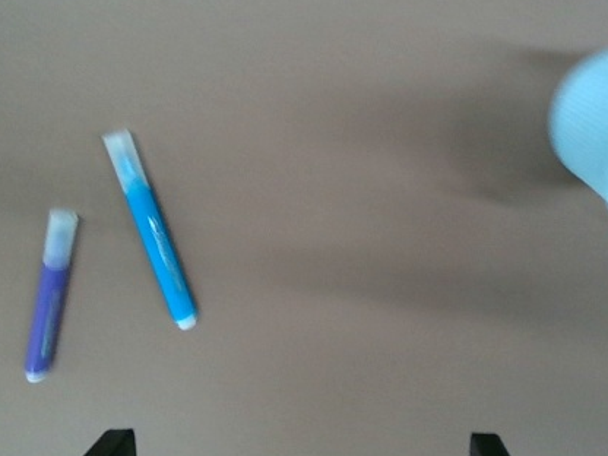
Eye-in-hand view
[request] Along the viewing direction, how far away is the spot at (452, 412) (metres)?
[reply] 0.407 metres from the camera.
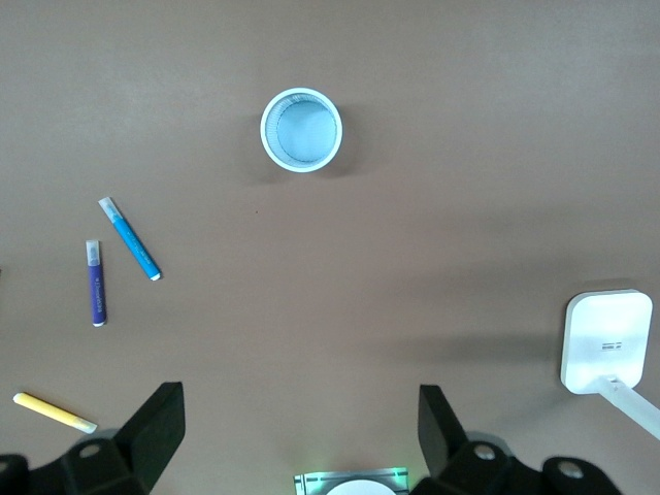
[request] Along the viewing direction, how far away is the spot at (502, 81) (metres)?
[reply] 0.515 metres from the camera.
